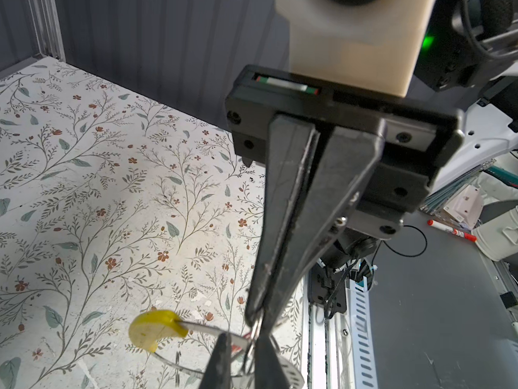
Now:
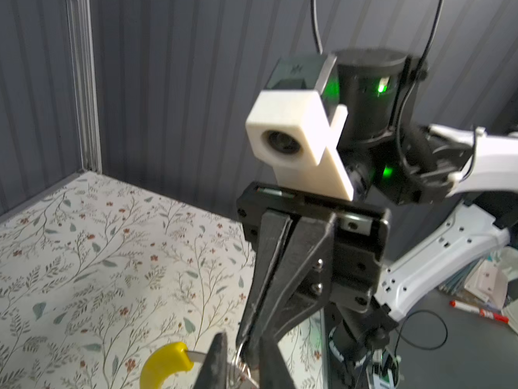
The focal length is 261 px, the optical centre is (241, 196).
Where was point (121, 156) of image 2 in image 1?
[87, 41]
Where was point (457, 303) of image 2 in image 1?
[434, 222]
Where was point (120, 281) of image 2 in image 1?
[95, 181]
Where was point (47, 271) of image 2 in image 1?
[7, 166]
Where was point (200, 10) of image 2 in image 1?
out of view
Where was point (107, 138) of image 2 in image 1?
[67, 14]
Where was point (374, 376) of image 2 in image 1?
[351, 281]
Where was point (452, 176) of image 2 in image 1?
moved
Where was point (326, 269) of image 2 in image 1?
moved
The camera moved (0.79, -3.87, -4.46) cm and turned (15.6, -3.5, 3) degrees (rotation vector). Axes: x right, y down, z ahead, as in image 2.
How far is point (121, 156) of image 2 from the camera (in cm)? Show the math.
Match in image 1: (87, 41)
Lens distortion: small, but non-square pixels can throw off triangulation
Depth by eye: about 79.8 cm
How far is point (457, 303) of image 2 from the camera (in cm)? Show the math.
Match in image 1: (434, 222)
Lens distortion: small, but non-square pixels can throw off triangulation
Depth by eye: about 66.6 cm
